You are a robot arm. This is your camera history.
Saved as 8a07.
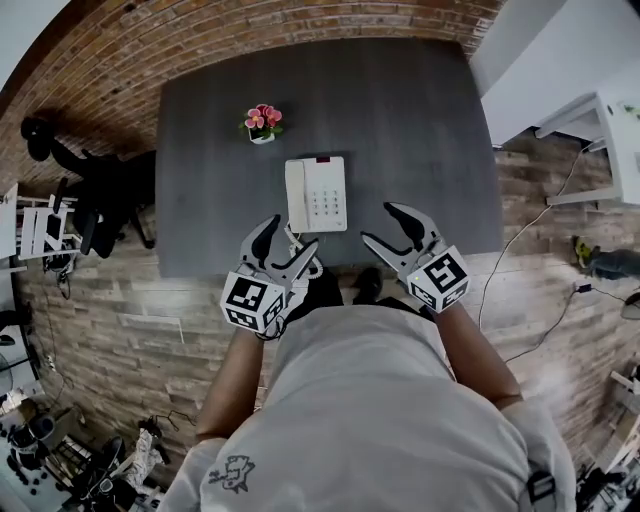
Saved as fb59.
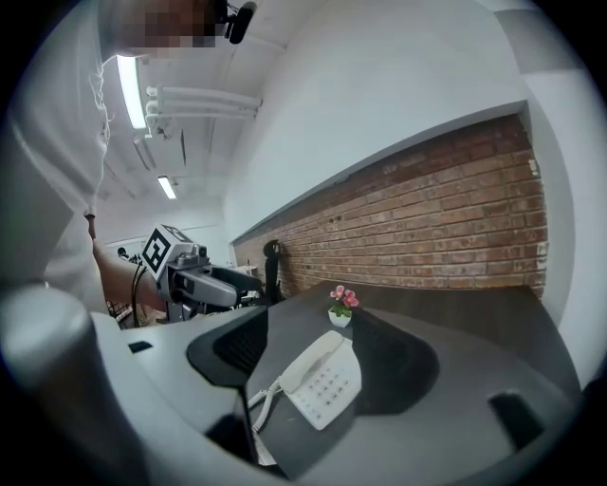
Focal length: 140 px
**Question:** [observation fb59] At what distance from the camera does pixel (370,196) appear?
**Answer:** about 740 millimeters

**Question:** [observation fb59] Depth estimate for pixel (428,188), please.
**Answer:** about 506 millimeters

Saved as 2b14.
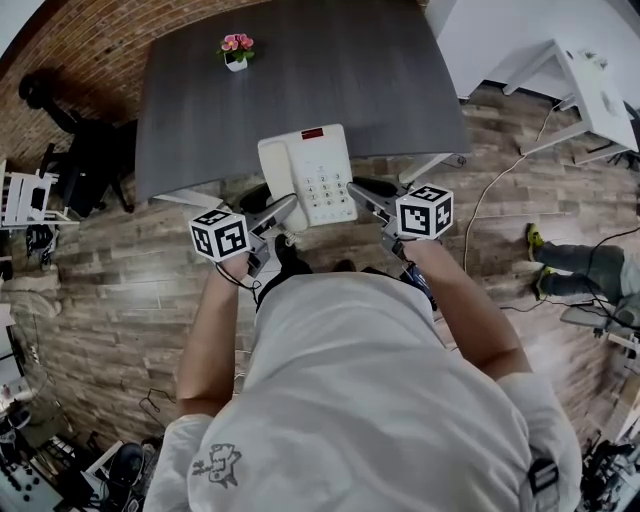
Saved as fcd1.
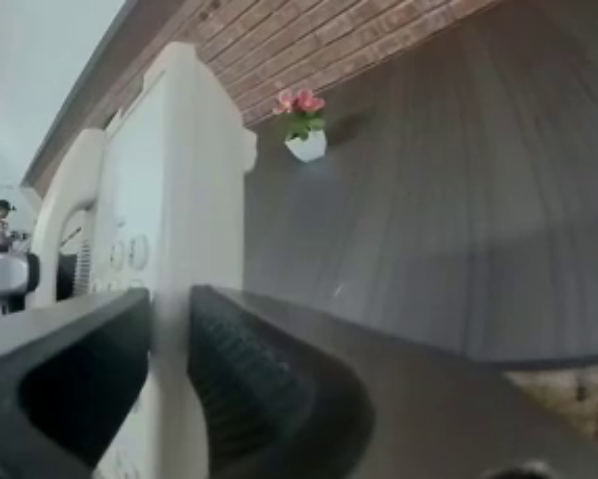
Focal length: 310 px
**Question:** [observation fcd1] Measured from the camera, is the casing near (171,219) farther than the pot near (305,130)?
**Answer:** no

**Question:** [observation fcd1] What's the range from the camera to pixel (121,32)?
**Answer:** about 990 millimeters

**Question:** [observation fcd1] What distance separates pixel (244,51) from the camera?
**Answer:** about 946 millimeters

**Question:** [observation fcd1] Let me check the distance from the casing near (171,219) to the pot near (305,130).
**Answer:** about 566 millimeters

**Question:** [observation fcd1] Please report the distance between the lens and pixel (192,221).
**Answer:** about 121 millimeters

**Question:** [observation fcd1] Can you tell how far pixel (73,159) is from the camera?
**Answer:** about 155 millimeters

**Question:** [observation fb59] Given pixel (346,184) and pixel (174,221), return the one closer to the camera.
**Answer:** pixel (346,184)

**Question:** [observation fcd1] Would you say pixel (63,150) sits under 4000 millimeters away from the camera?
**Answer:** yes

